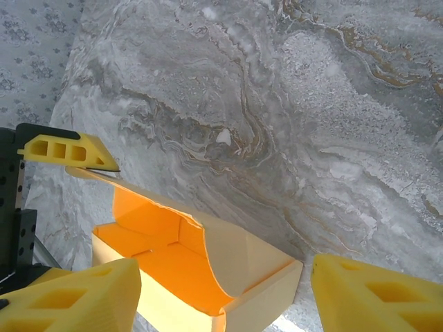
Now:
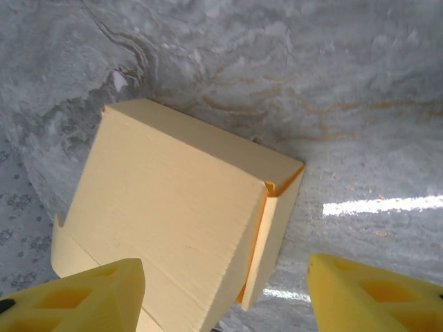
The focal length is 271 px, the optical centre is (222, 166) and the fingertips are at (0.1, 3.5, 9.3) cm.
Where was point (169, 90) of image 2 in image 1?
[261, 180]
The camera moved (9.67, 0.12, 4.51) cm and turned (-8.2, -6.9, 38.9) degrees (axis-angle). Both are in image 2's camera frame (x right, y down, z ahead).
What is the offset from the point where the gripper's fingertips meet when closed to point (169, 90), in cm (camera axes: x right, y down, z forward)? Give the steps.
Same point in image 1: (261, 180)
Lens distortion: small
Without the rotation = (261, 180) rotated by (8.2, 6.9, -38.9) degrees = (280, 104)
Parallax in x = 280 - 169 = 111 px
Pixels from centre = 280 - 222 = 58 px
Depth = (focal length × move right - pixels from centre × move ahead) / parallax = (271 × 9.67 - 58 × 4.51) / 111 = (2620.57 - 261.58) / 111 = 2358.99 / 111 = 21.3 cm
Right of the camera = (x - centre x) × depth / focal length = (169 - 222) × 21.3 / 271 = -4.2 cm
Down from the camera = (y - centre y) × depth / focal length = (90 - 166) × 21.3 / 271 = -6.0 cm
From the fingertips = (right, down, depth) - fingertips = (-4.2, -6.0, 21.3) - (0.1, 3.5, 9.3) = (-4.3, -9.5, 12.0) cm
If I closed now, would that point be between the fingertips? no
